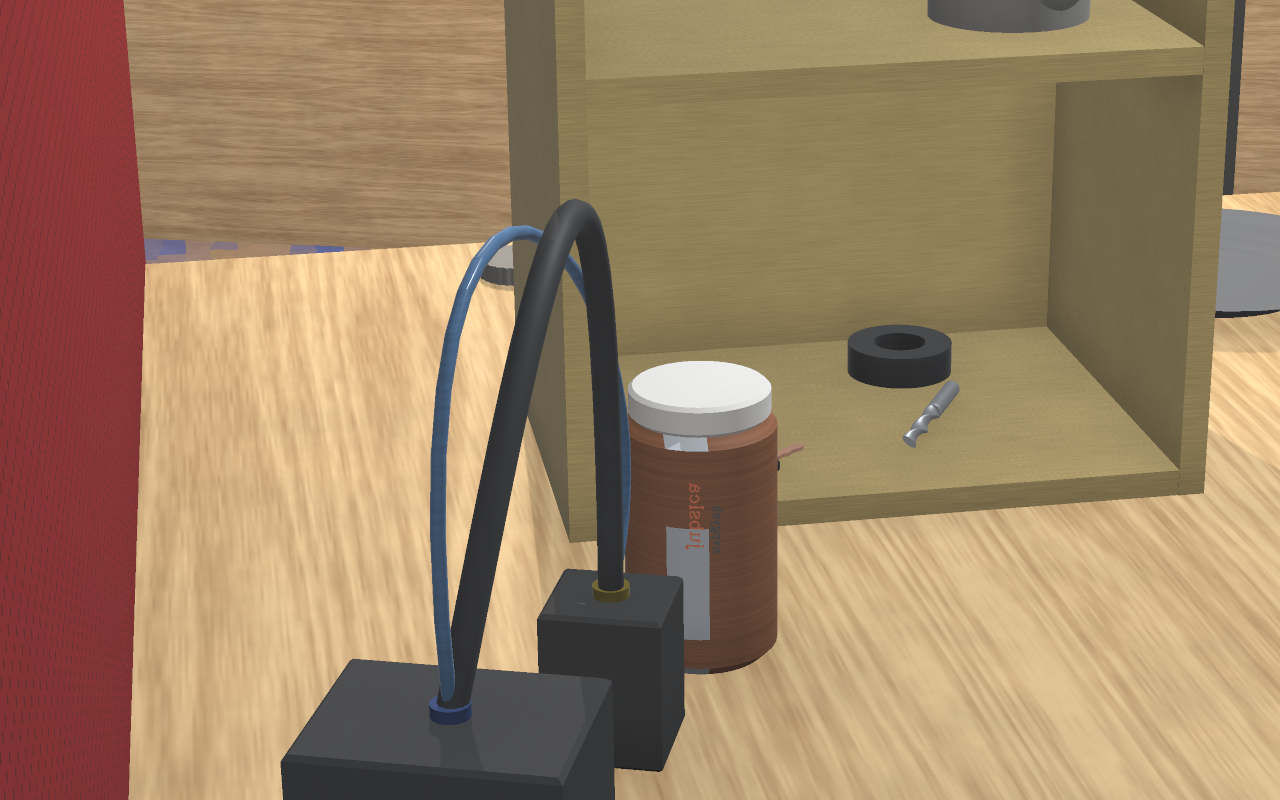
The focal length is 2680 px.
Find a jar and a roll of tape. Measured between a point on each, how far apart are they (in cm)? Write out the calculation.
Jar: pixel (708, 504), depth ≈ 126.0 cm
Roll of tape: pixel (899, 356), depth ≈ 161.8 cm
Difference across the image ≈ 14.6 cm
Depth difference = 161.8 − 126.0 = 35.8 cm
Distance = √(difference across the image² + depth difference²) = √(14.6² + 35.8²) = 38.7 cm
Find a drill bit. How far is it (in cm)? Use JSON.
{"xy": [932, 412], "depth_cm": 156.3}
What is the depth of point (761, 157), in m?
1.65
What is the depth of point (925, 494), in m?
1.47
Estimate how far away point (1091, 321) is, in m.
1.63
